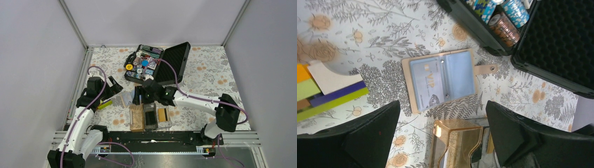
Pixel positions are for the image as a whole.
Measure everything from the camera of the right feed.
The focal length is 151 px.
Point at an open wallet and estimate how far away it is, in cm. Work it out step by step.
Pixel: (442, 80)
Endpoints: (447, 52), (456, 99)
Size in pixels = sqrt((456 - 447)**2 + (99 - 52)**2) = 48 px
True size ~ 10.0 cm
Depth = focal length * true size / size in pixels = 151 * 10.0 / 48 = 31.5 cm
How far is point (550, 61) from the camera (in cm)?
35.1
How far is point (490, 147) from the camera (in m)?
0.41
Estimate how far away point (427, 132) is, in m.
0.31
